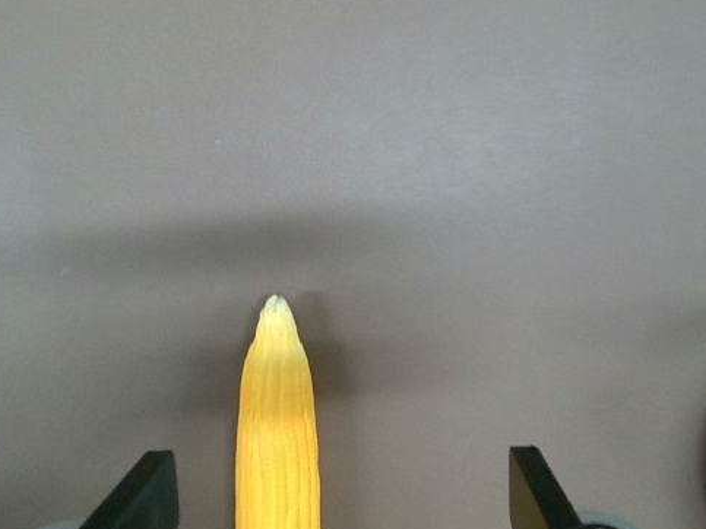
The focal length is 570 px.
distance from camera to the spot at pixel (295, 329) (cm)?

34.5

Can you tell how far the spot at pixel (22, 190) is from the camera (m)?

0.347

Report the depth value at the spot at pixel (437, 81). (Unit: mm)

336

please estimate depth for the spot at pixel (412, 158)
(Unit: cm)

34.3

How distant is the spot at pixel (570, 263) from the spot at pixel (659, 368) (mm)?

94

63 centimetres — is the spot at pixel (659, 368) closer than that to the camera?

Yes

